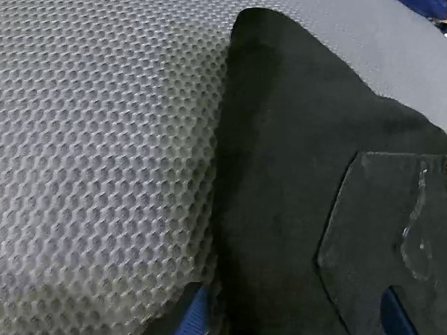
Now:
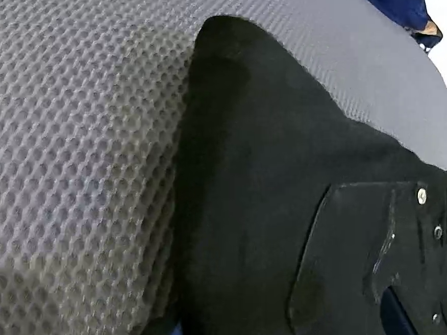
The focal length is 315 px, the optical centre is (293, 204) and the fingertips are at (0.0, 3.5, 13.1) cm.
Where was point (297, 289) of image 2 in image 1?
[325, 248]
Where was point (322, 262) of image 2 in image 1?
[351, 223]
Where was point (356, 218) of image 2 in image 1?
[385, 185]
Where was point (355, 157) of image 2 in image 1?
[383, 129]
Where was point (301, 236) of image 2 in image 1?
[329, 199]
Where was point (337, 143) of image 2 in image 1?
[364, 115]
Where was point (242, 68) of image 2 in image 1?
[272, 49]
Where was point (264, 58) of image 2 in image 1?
[292, 41]
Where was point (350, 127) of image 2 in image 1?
[377, 101]
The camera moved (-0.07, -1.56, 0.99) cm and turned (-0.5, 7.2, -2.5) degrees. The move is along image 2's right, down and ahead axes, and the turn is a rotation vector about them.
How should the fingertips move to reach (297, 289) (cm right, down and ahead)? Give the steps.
Match in image 1: (325, 248)
Lens distortion: small
Without the rotation = (325, 248) rotated by (0.5, -7.2, 2.5) degrees = (283, 245)
Shift in y = 245 − 289 = -44 px
Pixels from centre = 245 − 204 = 41 px
Depth = (focal length × move down − pixels from centre × move ahead) ÷ shift = (315 × (-1.56) − 41 × 0.99) ÷ (-44) = (-491.4 − 40.59) ÷ (-44) = -531.99 ÷ (-44) = 12.1 cm
Right of the camera = (x − centre x) × depth ÷ focal length = (297 − 293) × 12.1 ÷ 315 = 0.2 cm
Down from the camera = (y − centre y) × depth ÷ focal length = (289 − 204) × 12.1 ÷ 315 = 3.3 cm
Offset = (right, down, depth) − fingertips = (0.2, 3.3, 12.1) − (0.0, 3.5, 13.1) = (0.2, -0.2, -1.0) cm
If I closed now, would that point be between the fingertips? yes
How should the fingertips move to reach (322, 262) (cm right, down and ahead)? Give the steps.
Match in image 1: (351, 223)
Lens distortion: small
Without the rotation = (351, 223) rotated by (0.5, -7.2, 2.5) degrees = (310, 222)
Shift in y = 222 − 262 = -40 px
Pixels from centre = 222 − 204 = 18 px
Depth = (focal length × move down − pixels from centre × move ahead) ÷ shift = (315 × (-1.56) − 18 × 0.99) ÷ (-40) = (-491.4 − 17.82) ÷ (-40) = -509.22 ÷ (-40) = 12.7 cm
Right of the camera = (x − centre x) × depth ÷ focal length = (322 − 293) × 12.7 ÷ 315 = 1.2 cm
Down from the camera = (y − centre y) × depth ÷ focal length = (262 − 204) × 12.7 ÷ 315 = 2.3 cm
Offset = (right, down, depth) − fingertips = (1.2, 2.3, 12.7) − (0.0, 3.5, 13.1) = (1.2, -1.2, -0.4) cm
If I closed now, would that point be between the fingertips? maybe
